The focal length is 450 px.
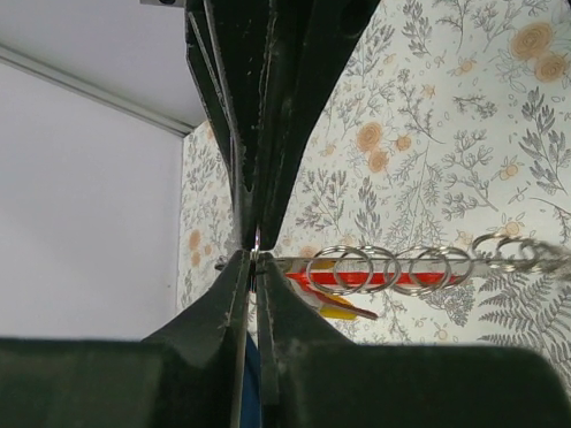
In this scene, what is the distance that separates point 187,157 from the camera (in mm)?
946

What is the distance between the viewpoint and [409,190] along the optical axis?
1.706ft

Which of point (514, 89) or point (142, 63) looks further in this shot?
point (142, 63)

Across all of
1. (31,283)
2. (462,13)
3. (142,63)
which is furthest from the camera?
(142,63)

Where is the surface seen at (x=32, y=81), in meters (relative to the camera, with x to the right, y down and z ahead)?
(-0.471, -0.248, 0.797)

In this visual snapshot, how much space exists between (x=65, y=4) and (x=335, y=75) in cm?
75.7

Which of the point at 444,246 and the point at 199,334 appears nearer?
the point at 199,334

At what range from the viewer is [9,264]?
66.8 cm

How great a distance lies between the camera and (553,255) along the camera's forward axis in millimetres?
398

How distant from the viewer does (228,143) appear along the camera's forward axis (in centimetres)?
15.3

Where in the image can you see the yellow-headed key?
(339,312)

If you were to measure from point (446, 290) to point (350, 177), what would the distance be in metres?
0.196

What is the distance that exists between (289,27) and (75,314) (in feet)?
2.384

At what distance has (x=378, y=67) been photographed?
60.4 cm

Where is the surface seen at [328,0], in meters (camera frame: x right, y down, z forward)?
(0.010, -0.049, 0.103)

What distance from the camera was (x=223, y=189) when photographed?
0.807 m

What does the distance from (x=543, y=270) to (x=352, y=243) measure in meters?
0.217

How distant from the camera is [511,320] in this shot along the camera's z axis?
0.409 meters

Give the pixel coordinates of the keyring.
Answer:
(405, 266)
